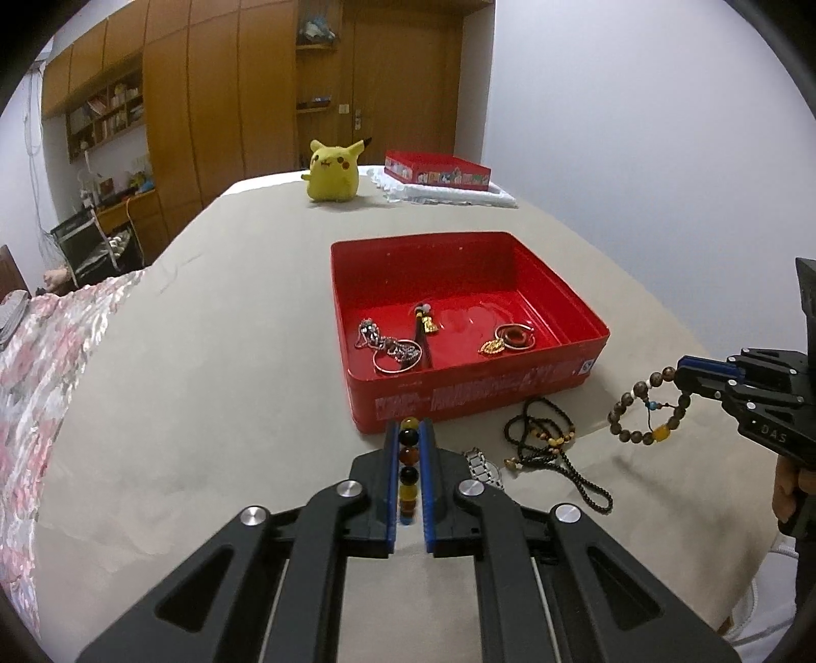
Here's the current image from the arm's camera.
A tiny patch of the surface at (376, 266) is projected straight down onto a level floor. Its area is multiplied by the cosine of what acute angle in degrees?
82°

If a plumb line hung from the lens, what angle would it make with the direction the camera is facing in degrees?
50°

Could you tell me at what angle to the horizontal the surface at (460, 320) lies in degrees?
1°

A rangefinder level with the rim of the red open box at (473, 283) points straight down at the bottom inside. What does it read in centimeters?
6.4 centimeters

